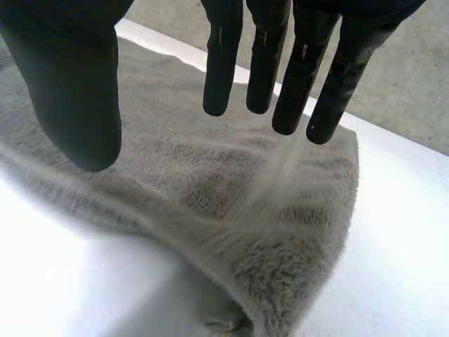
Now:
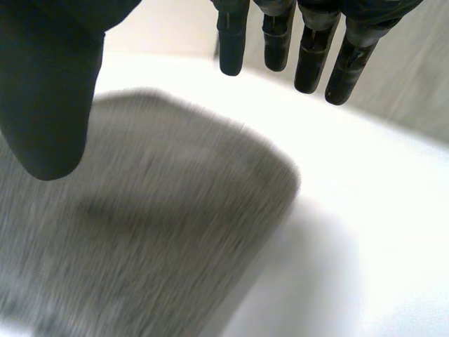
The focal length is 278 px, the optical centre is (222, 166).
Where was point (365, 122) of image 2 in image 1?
[237, 70]
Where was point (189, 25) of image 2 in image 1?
out of view
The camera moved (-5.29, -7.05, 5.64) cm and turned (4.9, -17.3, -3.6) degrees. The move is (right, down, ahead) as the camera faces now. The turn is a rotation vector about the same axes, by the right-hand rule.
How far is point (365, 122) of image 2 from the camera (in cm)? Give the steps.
In image 1: (237, 70)
Lens distortion: small
With the camera's turn undone = (237, 70) rotated by (-4.9, 17.3, 3.6) degrees = (329, 94)
Parallax in x = 329 - 365 = -36 px
Pixels from centre = 329 - 222 = 107 px
Depth = (focal length * move right - pixels from centre * move ahead) / parallax = (278 * (-5.29) - 107 * 5.64) / (-36) = (-1470.62 - 603.48) / (-36) = -2074.1 / (-36) = 57.6 cm
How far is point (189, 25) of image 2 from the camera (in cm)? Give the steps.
In image 1: out of view, so can't triangulate
Estimated depth ≈ 80.0 cm
